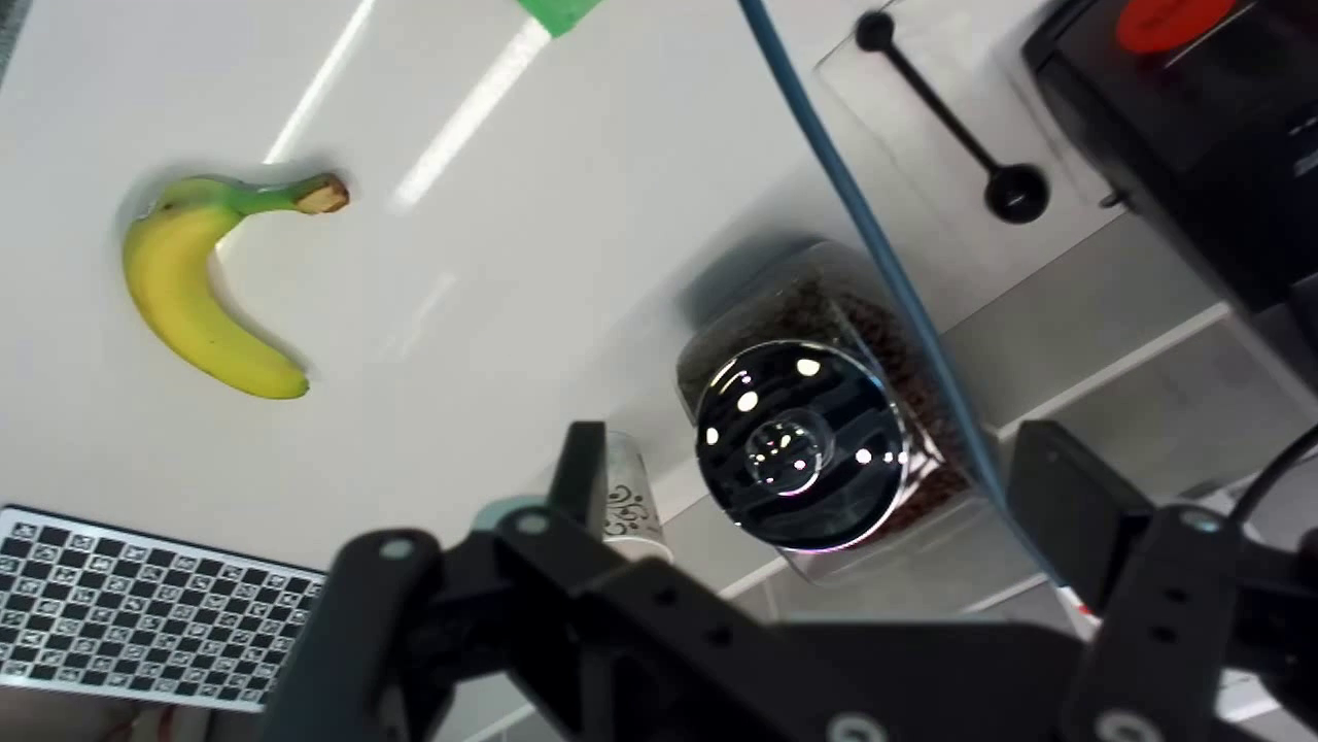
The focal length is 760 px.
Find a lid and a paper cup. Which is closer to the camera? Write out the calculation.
Lid: at (798, 420), depth ≈ 42.7 cm
Paper cup: at (633, 529), depth ≈ 57.9 cm
Compare the depths: 42.7 < 57.9
Closer: lid
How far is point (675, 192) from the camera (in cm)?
48.2
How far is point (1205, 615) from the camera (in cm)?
8.7
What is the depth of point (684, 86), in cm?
43.0
